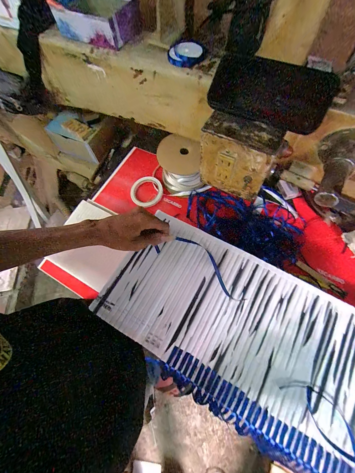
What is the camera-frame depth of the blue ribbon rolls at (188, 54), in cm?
36.9
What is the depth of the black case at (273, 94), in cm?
31.3
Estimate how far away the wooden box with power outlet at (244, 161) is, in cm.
36.6
